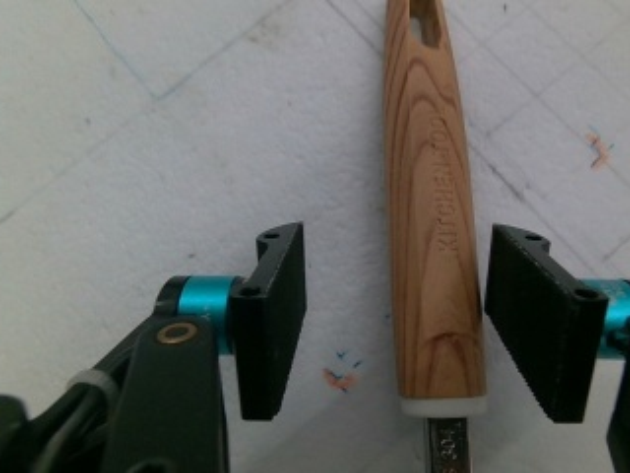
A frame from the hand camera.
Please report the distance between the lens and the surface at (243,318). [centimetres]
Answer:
approximately 7.2 cm
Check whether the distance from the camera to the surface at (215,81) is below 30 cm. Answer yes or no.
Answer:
yes
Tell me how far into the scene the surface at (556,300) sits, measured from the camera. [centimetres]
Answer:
approximately 6.7 cm
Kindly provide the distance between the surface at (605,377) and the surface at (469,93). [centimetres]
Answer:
approximately 8.5 cm
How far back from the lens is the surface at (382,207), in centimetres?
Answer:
approximately 12.2 cm
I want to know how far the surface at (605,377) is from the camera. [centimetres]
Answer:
approximately 8.8 cm
